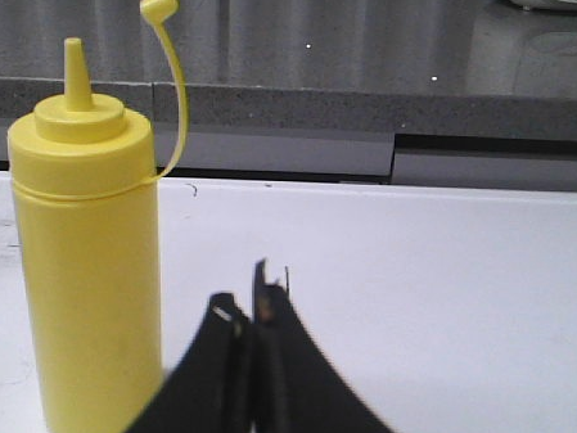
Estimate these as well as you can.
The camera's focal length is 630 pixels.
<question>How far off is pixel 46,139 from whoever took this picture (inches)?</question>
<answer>Roughly 9.9 in</answer>
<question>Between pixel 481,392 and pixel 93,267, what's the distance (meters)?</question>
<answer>Roughly 0.236 m</answer>
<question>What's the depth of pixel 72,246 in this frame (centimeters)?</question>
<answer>Roughly 25.9 cm</answer>
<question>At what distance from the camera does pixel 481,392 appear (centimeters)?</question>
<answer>Roughly 38.1 cm</answer>
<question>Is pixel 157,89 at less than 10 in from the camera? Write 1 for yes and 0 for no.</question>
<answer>0</answer>
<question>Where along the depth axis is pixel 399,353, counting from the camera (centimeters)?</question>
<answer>Roughly 40.4 cm</answer>
